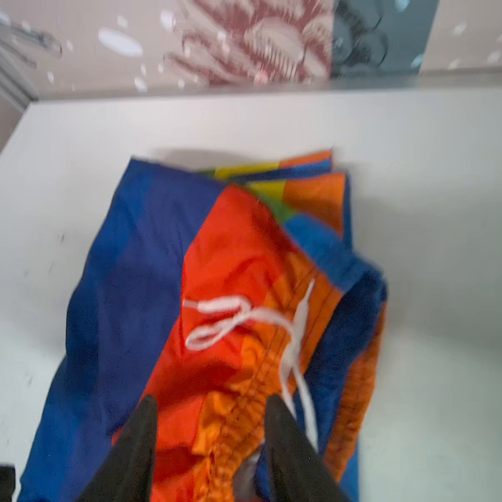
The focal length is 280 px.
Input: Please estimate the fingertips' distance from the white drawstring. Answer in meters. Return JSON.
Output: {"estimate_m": 0.107}
